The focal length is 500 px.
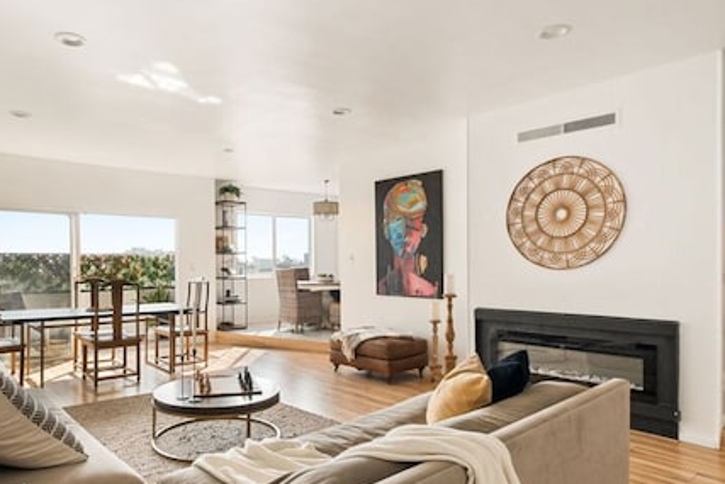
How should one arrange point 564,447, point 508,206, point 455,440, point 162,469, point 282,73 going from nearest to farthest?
1. point 455,440
2. point 564,447
3. point 162,469
4. point 282,73
5. point 508,206

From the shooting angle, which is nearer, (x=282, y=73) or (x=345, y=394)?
(x=282, y=73)

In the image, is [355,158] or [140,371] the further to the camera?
[355,158]

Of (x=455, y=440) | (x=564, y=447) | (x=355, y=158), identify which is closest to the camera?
(x=455, y=440)

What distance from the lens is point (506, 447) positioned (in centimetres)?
171

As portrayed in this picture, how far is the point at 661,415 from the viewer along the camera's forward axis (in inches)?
148

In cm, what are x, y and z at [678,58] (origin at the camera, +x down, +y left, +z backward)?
(-121, -208, -373)

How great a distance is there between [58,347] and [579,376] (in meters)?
6.09

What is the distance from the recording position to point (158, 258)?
24.2 feet

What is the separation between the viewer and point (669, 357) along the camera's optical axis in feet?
12.3

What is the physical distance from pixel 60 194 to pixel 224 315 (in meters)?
3.17

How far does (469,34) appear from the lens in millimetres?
3197

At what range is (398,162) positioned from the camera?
6.19 metres

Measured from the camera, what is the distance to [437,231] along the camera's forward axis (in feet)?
18.9

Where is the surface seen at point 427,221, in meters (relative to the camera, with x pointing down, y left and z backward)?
(-0.22, -0.70, -5.84)

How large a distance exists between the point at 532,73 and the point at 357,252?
10.7 ft

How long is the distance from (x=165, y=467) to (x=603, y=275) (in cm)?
341

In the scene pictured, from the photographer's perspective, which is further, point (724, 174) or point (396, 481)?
point (724, 174)

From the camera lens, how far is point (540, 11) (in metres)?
2.95

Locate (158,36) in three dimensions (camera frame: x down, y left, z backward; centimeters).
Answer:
(-123, 123, -297)

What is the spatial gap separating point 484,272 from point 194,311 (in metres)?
3.15

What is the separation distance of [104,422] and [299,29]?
316cm

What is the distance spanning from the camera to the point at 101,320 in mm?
5157
